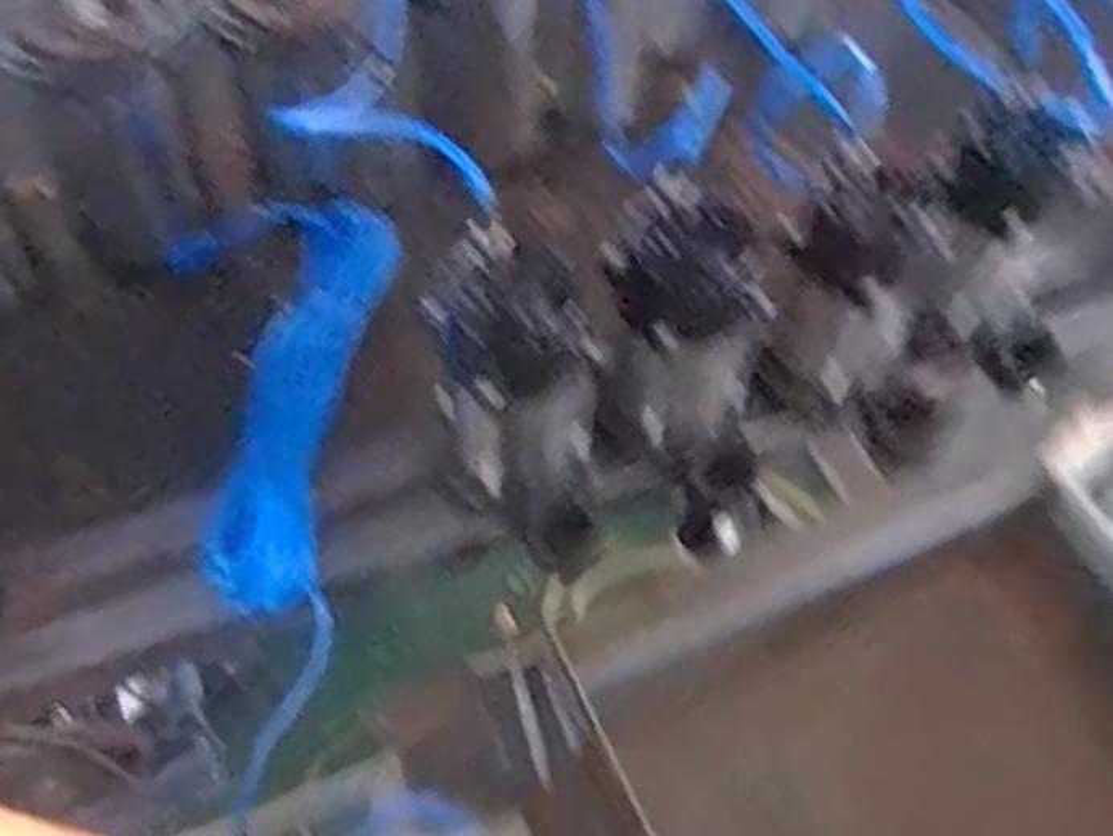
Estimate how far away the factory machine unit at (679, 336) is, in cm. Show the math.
Endpoints: (679, 172), (702, 539)
Real span ≈ 26.2 cm
Span in the image = √((702 - 679)² + (539 - 172)²) = 368 px
Focal length ≈ 1060 px
Depth = focal length × real span / span in the image = 1060 × 26.2 / 368 = 75.5 cm
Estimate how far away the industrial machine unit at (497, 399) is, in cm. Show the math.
Endpoints: (492, 219), (554, 573)
Real span ≈ 24.4 cm
Span in the image = √((554 - 492)² + (573 - 219)²) = 359 px
Depth = focal length × real span / span in the image = 1060 × 24.4 / 359 = 72.0 cm
